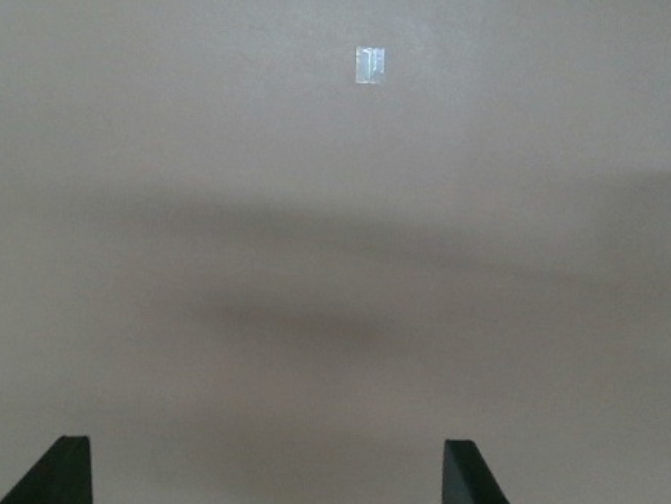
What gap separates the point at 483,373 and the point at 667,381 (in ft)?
0.575

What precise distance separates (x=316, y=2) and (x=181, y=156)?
179mm

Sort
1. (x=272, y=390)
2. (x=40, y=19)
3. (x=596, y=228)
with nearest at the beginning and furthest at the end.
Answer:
(x=40, y=19) → (x=596, y=228) → (x=272, y=390)

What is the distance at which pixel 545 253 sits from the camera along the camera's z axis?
557 millimetres

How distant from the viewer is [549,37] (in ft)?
1.664

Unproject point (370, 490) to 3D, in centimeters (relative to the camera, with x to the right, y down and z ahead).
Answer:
(3.5, 24.0, 61.4)

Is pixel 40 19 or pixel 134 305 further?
pixel 134 305

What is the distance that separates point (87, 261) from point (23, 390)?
0.156 metres

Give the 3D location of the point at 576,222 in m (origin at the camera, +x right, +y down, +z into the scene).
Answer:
(0.217, -0.027, 0.550)

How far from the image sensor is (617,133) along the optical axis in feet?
1.737

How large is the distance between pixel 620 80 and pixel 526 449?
1.169 feet

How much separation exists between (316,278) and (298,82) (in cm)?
17.9

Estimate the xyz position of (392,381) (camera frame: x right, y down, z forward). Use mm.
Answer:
(54, 125, 586)

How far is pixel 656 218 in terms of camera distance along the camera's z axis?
550mm

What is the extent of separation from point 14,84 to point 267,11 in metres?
0.236

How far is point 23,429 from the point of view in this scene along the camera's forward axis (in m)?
0.600

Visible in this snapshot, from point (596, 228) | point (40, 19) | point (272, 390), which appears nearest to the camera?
point (40, 19)

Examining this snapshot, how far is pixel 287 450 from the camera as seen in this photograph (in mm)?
604

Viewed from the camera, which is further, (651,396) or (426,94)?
(651,396)

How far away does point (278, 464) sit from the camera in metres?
0.607

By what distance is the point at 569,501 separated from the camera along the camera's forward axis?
0.617m

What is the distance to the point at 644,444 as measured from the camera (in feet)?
1.978
